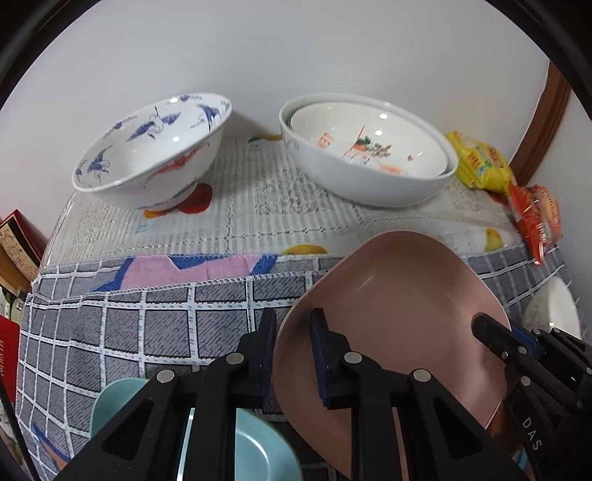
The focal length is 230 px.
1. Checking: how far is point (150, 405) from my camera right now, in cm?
5.1 cm
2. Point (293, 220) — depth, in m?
0.206 m
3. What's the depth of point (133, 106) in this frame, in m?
0.203 m
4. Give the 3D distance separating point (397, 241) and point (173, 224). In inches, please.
7.8 in
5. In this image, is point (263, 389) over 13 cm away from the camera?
no
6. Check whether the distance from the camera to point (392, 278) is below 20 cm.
yes
